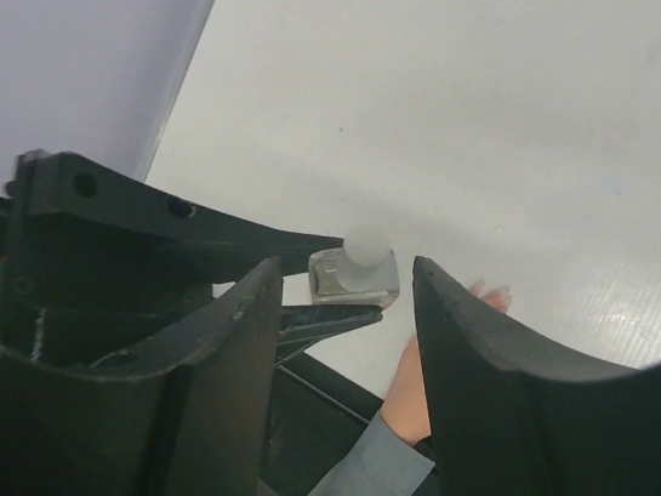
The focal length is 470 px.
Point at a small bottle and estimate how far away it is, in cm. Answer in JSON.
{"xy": [355, 272], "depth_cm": 17.2}
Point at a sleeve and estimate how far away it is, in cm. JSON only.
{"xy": [380, 466], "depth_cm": 47.2}
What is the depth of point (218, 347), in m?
0.079
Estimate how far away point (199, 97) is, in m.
0.709
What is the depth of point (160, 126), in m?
0.785
